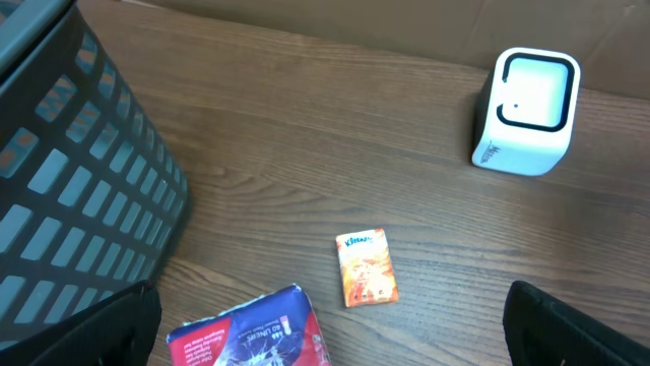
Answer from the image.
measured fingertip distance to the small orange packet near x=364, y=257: 25.4 cm.
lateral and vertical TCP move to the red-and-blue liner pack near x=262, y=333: Left 5.6 cm, then down 17.7 cm.
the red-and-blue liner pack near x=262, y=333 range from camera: 29.3 cm.
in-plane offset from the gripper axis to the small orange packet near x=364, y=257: Right 4.0 cm, then down 14.7 cm.
